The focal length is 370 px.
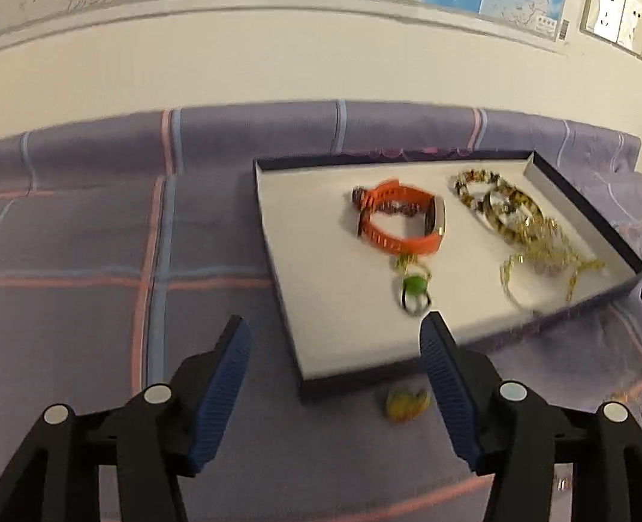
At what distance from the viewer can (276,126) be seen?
33.4 cm

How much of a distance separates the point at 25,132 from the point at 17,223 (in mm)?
119

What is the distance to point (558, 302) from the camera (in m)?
0.232

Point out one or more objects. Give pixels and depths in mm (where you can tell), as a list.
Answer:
- small yellow-green trinket [407,405]: 173 mm
- green ring [413,290]
- orange watch [400,225]: 278 mm
- shallow tray [284,225]: 266 mm
- purple plaid bed [51,260]: 215 mm

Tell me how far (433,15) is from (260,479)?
405 mm

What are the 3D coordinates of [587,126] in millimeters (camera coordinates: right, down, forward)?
(410, -198, 428)

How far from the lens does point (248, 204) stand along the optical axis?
282 millimetres

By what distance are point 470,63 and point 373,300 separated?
0.304 metres

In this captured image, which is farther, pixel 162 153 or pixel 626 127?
pixel 626 127

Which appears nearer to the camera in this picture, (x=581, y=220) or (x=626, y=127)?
(x=581, y=220)

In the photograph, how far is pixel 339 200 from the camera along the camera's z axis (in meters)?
0.292

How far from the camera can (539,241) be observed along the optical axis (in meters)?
0.259

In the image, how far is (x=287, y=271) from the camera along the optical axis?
236mm

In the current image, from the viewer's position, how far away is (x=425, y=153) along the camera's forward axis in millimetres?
311

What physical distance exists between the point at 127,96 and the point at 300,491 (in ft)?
1.153

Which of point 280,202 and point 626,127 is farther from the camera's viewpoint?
point 626,127

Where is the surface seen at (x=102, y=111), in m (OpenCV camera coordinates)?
(-0.220, -0.143, 0.299)

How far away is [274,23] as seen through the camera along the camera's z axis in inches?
11.19
